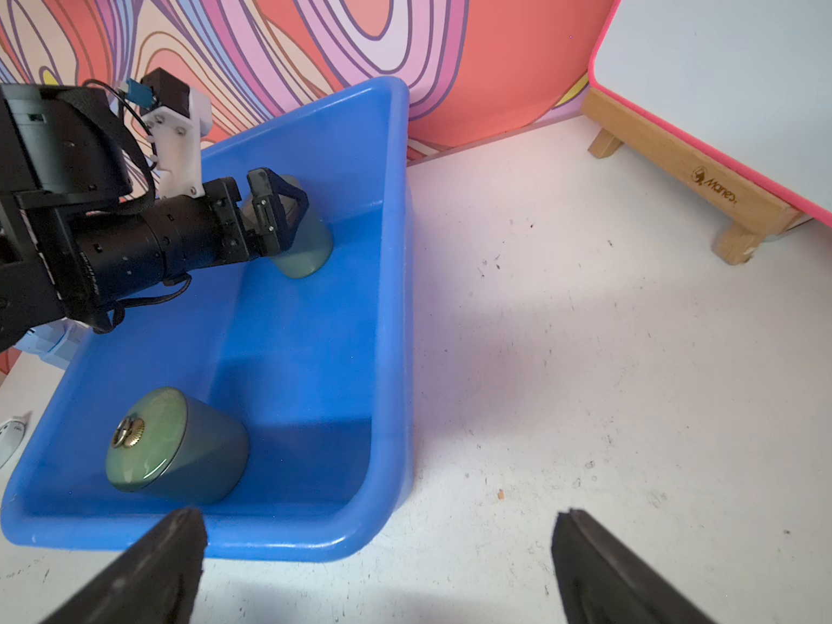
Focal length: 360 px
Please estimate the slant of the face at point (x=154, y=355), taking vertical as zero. 7 degrees
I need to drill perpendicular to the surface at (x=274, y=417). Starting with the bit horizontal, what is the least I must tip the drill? 89 degrees
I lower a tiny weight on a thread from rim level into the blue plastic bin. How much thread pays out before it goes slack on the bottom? 5 inches
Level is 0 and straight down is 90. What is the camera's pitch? 52 degrees
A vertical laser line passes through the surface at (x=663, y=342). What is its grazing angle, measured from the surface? 90 degrees
